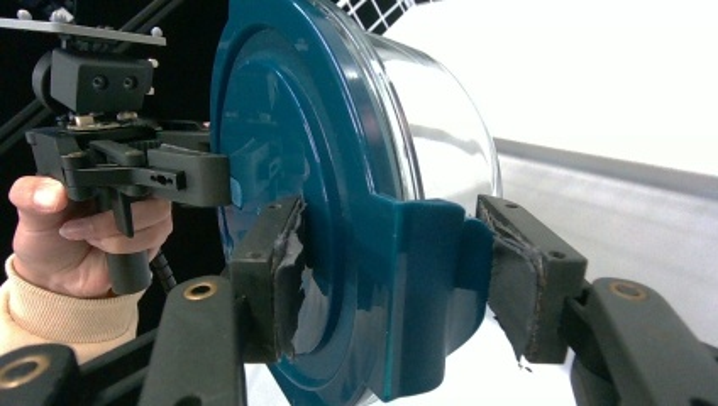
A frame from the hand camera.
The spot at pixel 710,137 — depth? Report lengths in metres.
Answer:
0.315 m
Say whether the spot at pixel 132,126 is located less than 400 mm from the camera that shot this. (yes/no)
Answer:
yes
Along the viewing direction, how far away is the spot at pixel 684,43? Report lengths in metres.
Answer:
0.379 m
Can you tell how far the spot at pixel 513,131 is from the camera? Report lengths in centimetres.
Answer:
43.9 cm
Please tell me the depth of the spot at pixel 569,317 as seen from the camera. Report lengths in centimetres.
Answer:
6.6 cm
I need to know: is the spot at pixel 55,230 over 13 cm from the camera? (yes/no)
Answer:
yes
